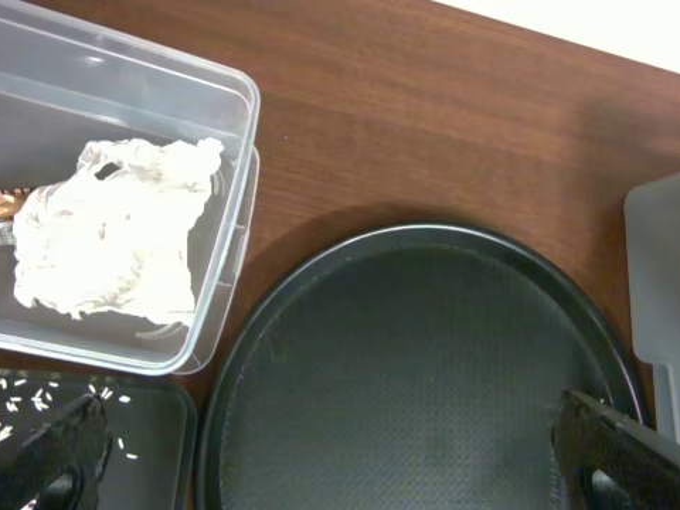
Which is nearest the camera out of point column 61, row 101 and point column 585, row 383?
point column 61, row 101
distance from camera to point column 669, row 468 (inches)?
roughly 2.5 inches
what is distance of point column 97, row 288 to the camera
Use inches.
roughly 11.3 inches
